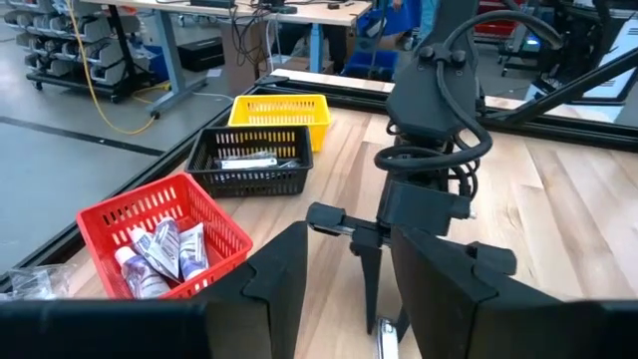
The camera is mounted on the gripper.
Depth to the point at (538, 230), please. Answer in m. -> approximately 0.39 meters
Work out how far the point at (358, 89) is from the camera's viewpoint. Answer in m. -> approximately 0.70 meters
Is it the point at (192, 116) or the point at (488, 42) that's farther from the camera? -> the point at (488, 42)
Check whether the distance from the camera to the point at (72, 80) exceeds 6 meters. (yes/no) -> no
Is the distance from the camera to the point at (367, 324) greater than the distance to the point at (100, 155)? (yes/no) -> no
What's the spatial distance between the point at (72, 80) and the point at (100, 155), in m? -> approximately 1.11 meters
